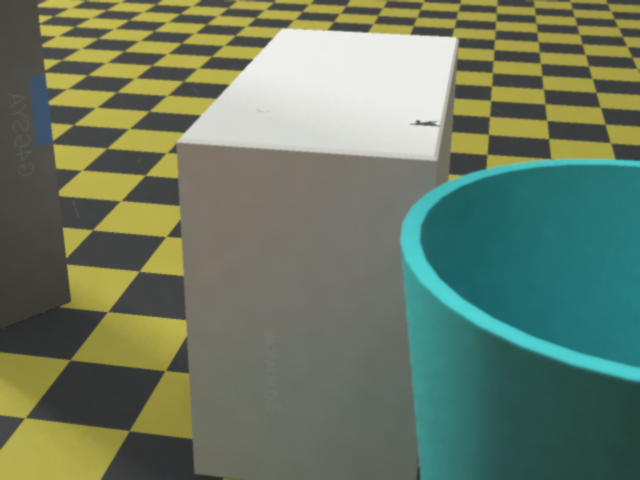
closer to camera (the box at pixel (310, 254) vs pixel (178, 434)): the box at pixel (310, 254)
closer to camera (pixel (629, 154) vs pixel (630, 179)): pixel (630, 179)
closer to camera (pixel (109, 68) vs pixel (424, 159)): pixel (424, 159)
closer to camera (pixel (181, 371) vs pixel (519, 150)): pixel (181, 371)
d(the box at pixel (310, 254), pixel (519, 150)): 281 millimeters
